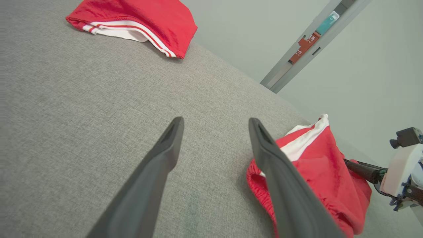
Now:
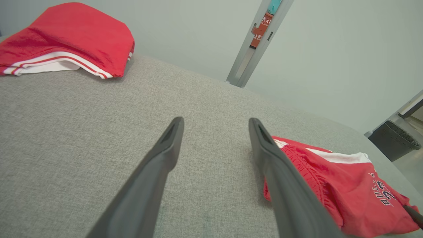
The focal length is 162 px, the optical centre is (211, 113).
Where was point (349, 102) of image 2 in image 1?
[375, 137]
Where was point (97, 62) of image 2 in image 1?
[164, 39]
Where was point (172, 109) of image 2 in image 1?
[222, 100]
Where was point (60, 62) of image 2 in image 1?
[130, 31]
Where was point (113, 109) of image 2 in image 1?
[174, 87]
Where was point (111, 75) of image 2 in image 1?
[174, 55]
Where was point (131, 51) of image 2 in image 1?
[192, 37]
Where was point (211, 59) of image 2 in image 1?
[249, 61]
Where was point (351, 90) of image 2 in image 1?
[382, 125]
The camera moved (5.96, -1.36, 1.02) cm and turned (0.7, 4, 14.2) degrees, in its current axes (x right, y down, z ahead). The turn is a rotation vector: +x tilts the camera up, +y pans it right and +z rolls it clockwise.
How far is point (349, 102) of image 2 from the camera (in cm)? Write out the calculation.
Match in image 1: (375, 137)
Lens distortion: too large to triangulate
Depth ≈ 83.8 cm
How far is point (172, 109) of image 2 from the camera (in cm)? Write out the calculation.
Match in image 1: (222, 100)
Lens distortion: small
With the camera's turn undone = (222, 100) rotated by (-0.7, -4, -14.2) degrees = (208, 101)
Disparity in x = 208 - 172 = 36 px
Pixels from centre = 208 - 211 = -3 px
Depth = (focal length * move right - pixels from centre * move ahead) / disparity = (162 * 5.96 - (-3) * 1.02) / 36 = (965.52 - (-3.06)) / 36 = 968.58 / 36 = 26.9 cm
